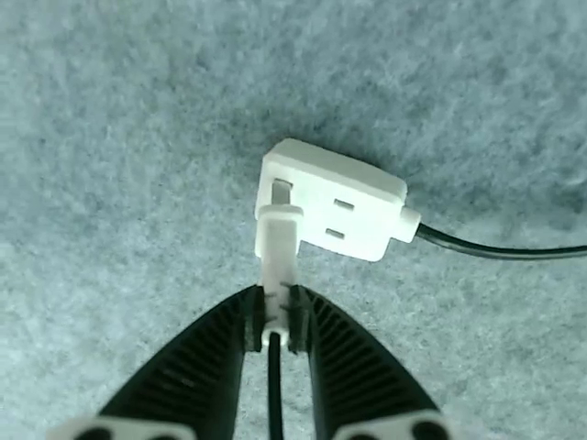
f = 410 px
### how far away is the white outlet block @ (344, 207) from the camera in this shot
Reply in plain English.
Along the camera's viewing axis, the white outlet block @ (344, 207) is 5.6 inches out.

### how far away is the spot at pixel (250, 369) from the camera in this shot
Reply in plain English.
Along the camera's viewing axis, the spot at pixel (250, 369) is 8.0 inches out.

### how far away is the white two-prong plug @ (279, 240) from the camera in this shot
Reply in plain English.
Along the camera's viewing axis, the white two-prong plug @ (279, 240) is 4.9 inches out.

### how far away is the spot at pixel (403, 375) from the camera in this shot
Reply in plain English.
Along the camera's viewing axis, the spot at pixel (403, 375) is 3.5 inches out.

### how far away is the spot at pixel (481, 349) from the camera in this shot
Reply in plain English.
Along the camera's viewing axis, the spot at pixel (481, 349) is 6.9 inches out.

